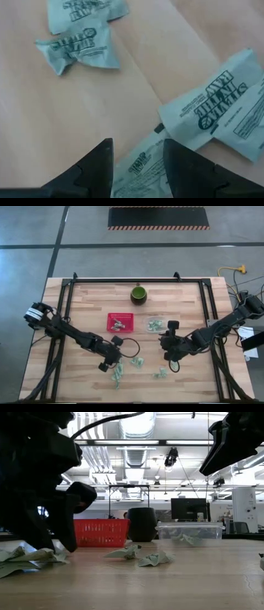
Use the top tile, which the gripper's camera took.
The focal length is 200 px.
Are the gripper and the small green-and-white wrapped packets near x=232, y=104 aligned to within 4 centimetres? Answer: no
